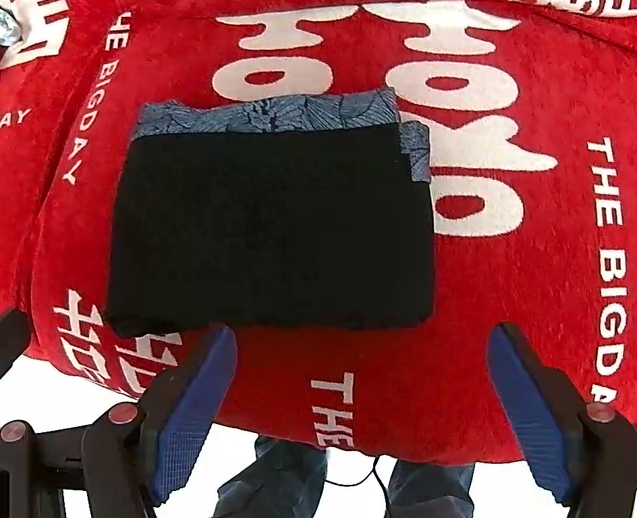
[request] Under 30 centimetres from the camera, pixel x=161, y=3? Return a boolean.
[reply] False
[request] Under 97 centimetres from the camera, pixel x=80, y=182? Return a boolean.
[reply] True
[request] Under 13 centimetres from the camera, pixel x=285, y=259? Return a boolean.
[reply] False
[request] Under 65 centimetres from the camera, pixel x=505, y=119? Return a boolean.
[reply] True
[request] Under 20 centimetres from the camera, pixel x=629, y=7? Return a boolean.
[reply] False
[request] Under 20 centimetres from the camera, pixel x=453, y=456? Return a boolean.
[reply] False
